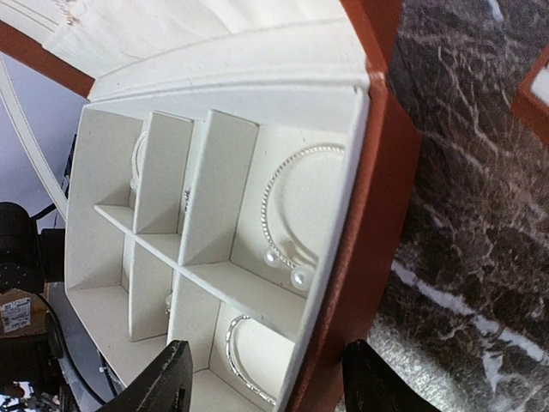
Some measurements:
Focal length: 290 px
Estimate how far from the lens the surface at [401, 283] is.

11.2 centimeters

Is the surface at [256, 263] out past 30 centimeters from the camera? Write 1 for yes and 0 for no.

0

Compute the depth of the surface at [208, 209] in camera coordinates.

14.4 centimeters

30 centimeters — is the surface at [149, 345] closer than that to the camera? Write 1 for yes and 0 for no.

1

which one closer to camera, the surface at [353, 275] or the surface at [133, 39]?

the surface at [353, 275]

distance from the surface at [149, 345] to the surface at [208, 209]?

11.5 centimeters

